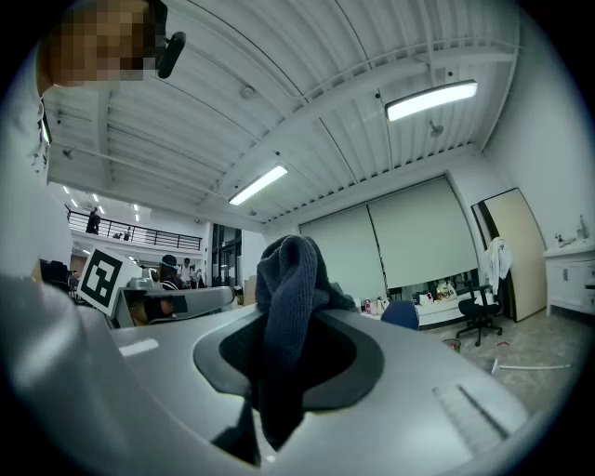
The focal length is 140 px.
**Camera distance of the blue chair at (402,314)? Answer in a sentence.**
The blue chair at (402,314) is at a depth of 1.259 m.

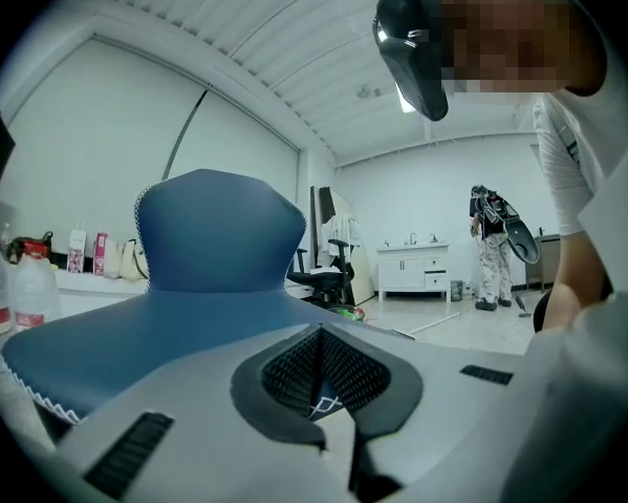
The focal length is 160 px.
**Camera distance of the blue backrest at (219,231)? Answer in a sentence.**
The blue backrest at (219,231) is at a depth of 0.387 m.

